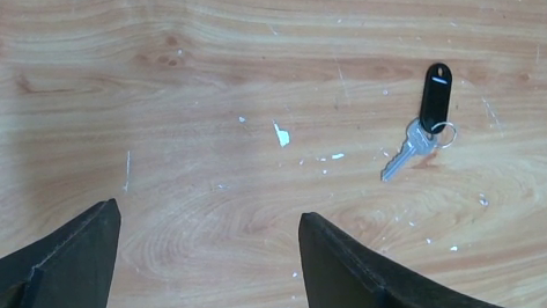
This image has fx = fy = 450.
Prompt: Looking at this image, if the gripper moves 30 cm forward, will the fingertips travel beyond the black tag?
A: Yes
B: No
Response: A: Yes

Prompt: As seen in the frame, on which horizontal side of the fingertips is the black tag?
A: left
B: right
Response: B: right

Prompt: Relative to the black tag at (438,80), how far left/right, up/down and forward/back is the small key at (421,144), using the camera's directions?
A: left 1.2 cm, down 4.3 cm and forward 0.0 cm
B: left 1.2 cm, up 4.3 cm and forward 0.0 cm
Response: A: left 1.2 cm, down 4.3 cm and forward 0.0 cm

